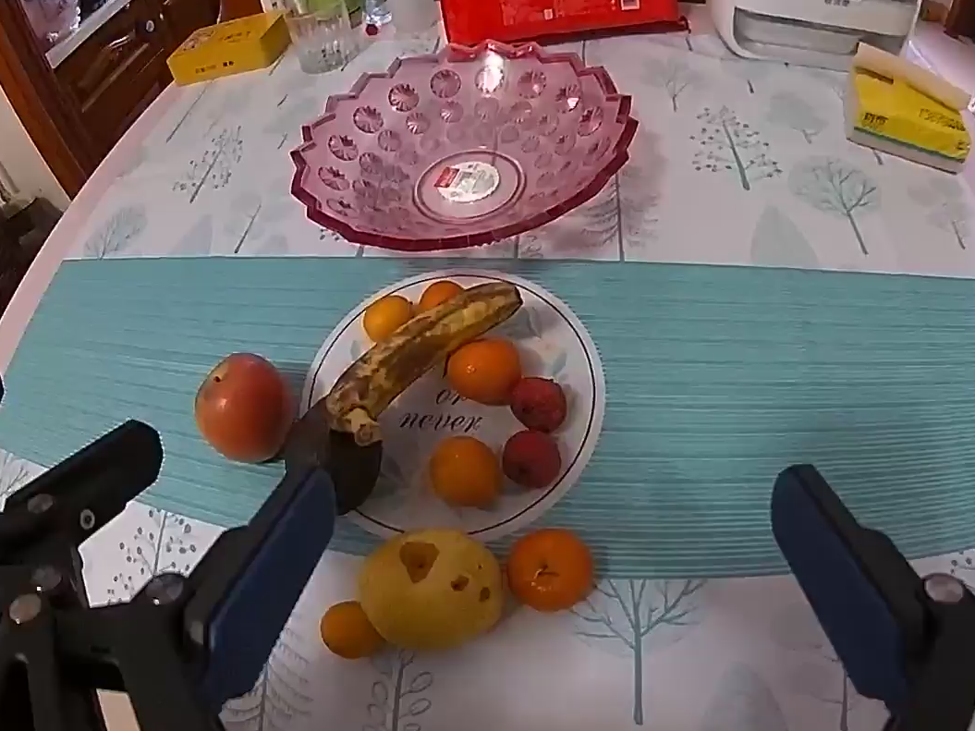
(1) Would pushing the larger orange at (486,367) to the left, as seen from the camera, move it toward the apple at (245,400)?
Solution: yes
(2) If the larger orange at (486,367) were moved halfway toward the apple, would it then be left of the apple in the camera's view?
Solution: no
